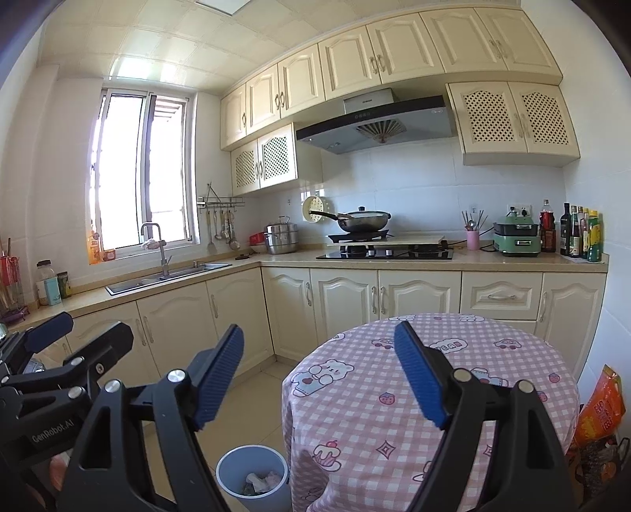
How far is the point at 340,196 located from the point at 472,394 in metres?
1.85

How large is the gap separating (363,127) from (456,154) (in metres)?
0.64

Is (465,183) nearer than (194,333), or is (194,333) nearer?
(194,333)

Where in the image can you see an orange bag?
(599, 405)

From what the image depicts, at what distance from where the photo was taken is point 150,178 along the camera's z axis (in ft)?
4.94

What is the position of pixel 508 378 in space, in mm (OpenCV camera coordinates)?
(344, 207, 300)

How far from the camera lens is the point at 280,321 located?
5.275 feet

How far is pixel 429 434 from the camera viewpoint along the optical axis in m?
0.24

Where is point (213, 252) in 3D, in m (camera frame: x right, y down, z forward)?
(-0.870, -0.093, 1.907)

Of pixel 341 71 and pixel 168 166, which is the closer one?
pixel 341 71

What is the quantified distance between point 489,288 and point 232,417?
1.46 metres

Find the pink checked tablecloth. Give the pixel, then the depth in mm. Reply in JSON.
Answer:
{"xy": [398, 398], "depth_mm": 338}

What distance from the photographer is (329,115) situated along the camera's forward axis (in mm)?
1473

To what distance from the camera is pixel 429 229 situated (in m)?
1.49

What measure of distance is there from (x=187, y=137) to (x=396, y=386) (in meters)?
2.25

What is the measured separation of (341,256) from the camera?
4.459ft

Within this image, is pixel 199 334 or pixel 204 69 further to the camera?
pixel 204 69

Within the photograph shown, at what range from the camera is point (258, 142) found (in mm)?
1778

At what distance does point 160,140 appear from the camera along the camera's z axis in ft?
5.03
